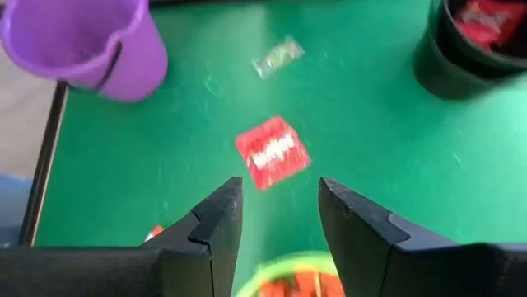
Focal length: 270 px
[request] The red packet at pixel <272, 148>: nearer than 0.2 metres to the end effector's fingertips? Reply YES or NO.
[reply] NO.
